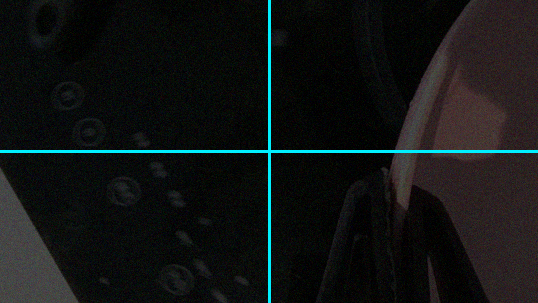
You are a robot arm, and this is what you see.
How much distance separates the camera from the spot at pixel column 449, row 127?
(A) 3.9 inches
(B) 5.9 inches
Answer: (B) 5.9 inches
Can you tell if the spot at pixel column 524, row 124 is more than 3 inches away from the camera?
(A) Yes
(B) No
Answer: (A) Yes
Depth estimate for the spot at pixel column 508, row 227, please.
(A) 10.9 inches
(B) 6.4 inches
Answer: (B) 6.4 inches
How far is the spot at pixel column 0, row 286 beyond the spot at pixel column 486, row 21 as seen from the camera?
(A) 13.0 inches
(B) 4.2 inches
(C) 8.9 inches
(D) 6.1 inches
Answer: (D) 6.1 inches
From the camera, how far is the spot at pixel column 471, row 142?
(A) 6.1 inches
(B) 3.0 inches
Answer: (A) 6.1 inches
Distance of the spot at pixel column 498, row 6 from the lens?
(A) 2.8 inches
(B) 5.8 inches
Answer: (B) 5.8 inches
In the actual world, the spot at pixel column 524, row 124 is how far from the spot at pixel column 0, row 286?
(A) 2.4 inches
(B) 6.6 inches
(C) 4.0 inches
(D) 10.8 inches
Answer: (D) 10.8 inches
